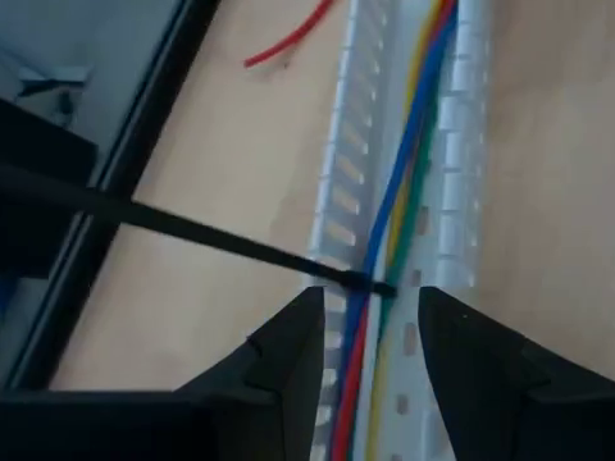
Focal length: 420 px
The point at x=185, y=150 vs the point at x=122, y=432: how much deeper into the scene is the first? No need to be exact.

24 centimeters

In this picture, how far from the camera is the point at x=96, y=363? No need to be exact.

26 centimeters

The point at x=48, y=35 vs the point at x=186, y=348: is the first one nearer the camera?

no

